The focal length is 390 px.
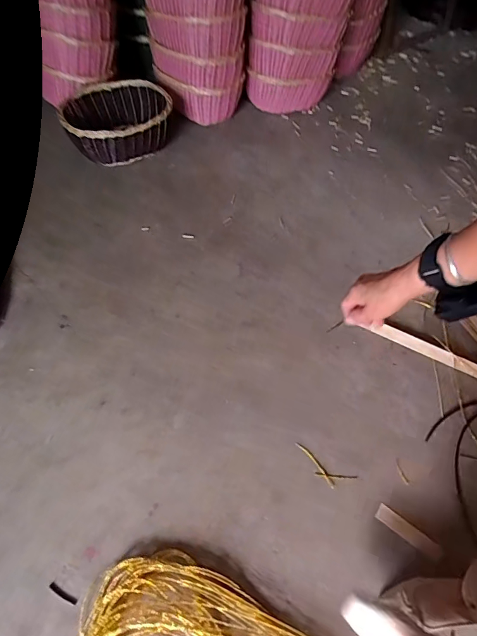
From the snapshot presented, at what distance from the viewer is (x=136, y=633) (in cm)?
74.1

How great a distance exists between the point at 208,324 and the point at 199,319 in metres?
0.032

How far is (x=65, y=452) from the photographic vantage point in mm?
945

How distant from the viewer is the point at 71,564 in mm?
832

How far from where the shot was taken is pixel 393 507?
0.929 metres

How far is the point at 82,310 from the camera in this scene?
117.1 centimetres

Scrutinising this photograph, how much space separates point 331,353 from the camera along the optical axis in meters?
1.163

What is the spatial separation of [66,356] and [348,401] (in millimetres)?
784

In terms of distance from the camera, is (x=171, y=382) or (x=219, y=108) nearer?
(x=171, y=382)

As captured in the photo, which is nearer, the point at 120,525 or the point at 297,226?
the point at 120,525

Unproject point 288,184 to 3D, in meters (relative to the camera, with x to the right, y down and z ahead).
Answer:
(0.200, -0.540, 1.587)

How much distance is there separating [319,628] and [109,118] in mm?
1872

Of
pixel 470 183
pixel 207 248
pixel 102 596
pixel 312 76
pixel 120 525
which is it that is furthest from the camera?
pixel 312 76

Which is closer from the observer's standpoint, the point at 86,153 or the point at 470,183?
the point at 86,153

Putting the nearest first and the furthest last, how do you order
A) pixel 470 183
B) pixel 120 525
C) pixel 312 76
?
pixel 120 525, pixel 470 183, pixel 312 76

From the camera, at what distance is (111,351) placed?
1.111 meters

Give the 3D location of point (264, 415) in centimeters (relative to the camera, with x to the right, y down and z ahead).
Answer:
(7.0, 25.9, 104.2)

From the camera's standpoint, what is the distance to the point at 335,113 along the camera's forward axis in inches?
78.68

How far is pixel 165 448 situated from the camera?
977 millimetres

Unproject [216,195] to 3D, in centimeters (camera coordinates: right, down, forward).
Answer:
(-8.5, -46.4, 149.1)

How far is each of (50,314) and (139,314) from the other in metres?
0.256

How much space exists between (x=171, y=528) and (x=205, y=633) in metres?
0.202

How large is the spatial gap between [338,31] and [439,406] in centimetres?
175.1
